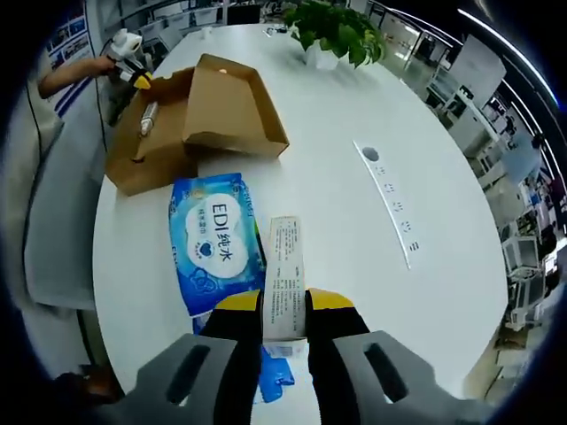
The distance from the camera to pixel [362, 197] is 31.1 cm.
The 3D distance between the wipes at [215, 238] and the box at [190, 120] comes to 17.8 cm.
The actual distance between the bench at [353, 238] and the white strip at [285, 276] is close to 19.3 cm.
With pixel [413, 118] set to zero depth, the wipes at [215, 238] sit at -27.4 cm.
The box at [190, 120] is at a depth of 23.1 cm.
